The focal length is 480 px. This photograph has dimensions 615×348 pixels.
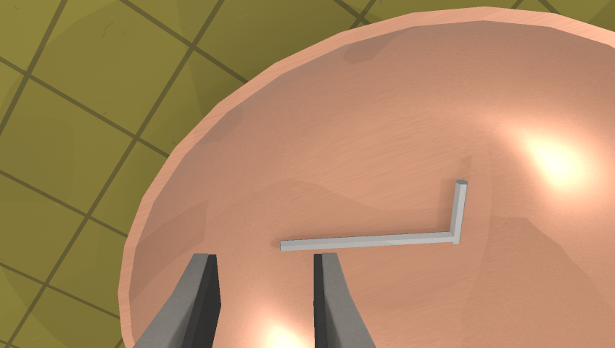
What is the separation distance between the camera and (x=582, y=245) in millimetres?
184

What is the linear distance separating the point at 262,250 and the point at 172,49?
82mm

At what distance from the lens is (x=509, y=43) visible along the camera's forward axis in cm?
12.8

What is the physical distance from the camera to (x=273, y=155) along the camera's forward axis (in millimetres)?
165

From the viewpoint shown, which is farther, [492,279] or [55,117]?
[492,279]

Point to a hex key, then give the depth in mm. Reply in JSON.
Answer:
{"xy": [391, 238], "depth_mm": 188}

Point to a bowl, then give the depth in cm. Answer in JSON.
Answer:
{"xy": [397, 170], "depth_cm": 18.1}

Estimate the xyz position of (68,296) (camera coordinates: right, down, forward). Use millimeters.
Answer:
(-100, 52, 203)

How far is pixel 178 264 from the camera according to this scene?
16.0 centimetres

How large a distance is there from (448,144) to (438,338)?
91 mm

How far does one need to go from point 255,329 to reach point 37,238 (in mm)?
93

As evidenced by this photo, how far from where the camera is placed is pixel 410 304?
210mm

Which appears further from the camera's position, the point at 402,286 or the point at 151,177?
the point at 402,286

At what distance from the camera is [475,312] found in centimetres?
21.0

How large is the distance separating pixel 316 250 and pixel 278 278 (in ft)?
0.065

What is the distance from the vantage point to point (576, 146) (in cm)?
16.3

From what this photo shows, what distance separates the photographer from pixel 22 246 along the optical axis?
191mm

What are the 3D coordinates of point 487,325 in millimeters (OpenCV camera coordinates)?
(78, 65, 208)
